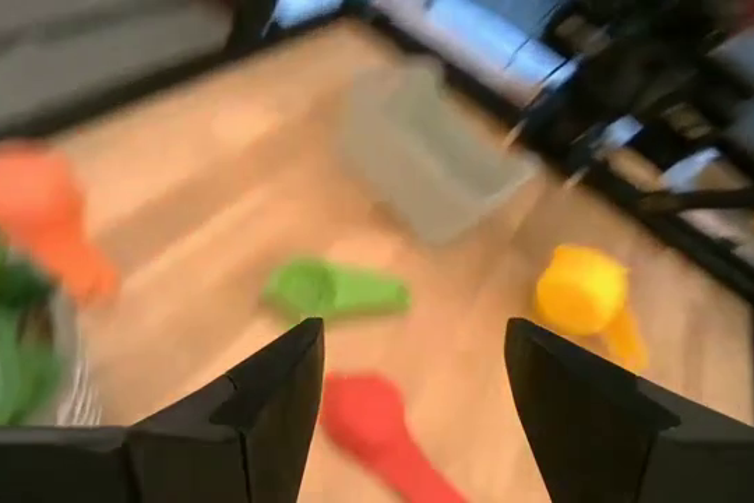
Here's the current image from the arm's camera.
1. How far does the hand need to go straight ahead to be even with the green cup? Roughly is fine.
254 mm or so.
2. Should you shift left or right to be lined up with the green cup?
Left!
